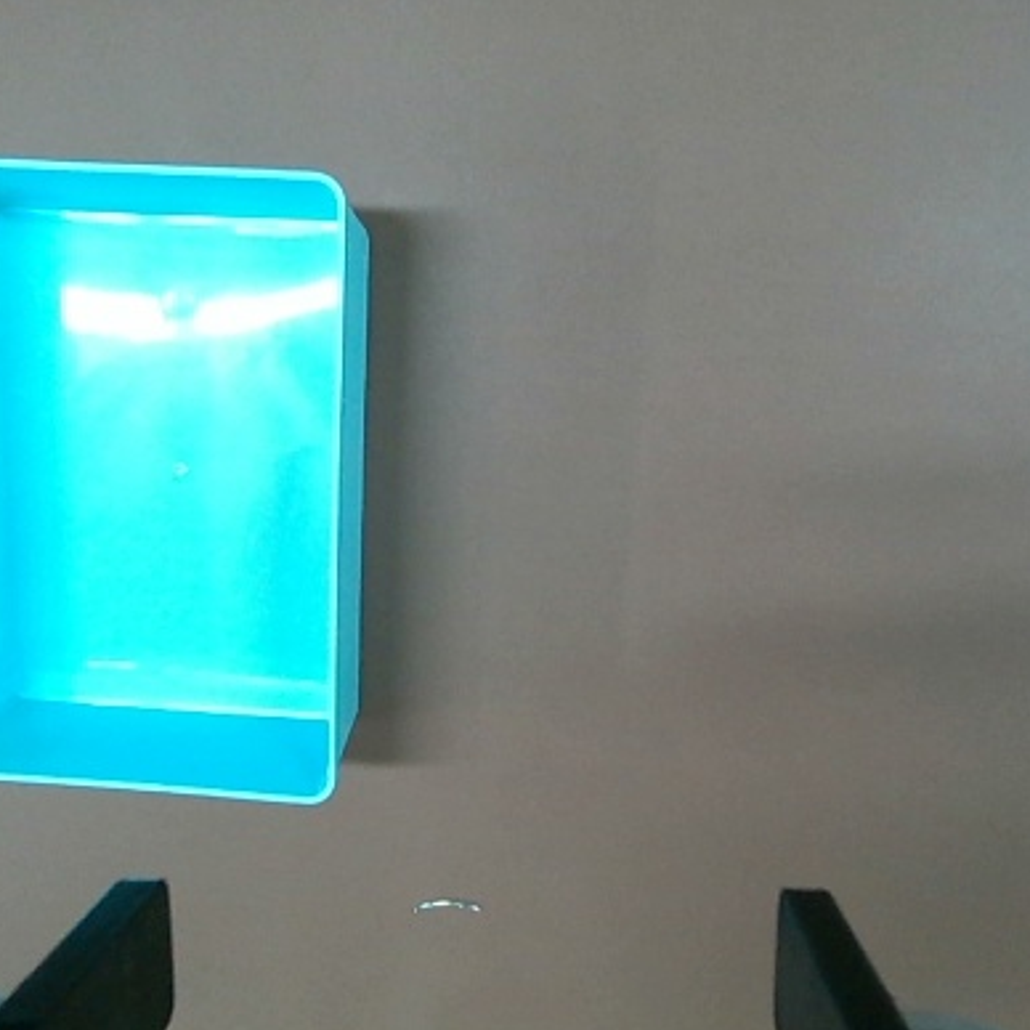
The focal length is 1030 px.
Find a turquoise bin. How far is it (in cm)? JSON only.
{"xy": [123, 349], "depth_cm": 60.5}
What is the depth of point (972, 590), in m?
0.613
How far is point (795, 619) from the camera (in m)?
0.621
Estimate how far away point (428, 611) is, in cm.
62.9
